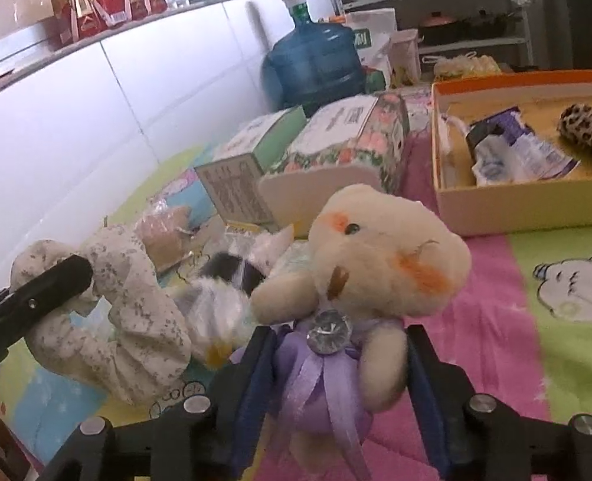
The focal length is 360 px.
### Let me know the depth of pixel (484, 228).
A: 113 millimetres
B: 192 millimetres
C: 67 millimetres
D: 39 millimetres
B: 192 millimetres

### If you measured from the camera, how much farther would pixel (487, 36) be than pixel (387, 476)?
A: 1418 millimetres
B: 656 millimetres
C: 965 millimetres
A: 1418 millimetres

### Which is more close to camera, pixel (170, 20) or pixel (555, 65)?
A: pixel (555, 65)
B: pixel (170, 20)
B: pixel (170, 20)

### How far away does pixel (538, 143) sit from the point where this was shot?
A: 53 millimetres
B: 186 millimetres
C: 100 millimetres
B: 186 millimetres

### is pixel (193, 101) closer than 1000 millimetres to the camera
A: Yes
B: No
A: Yes

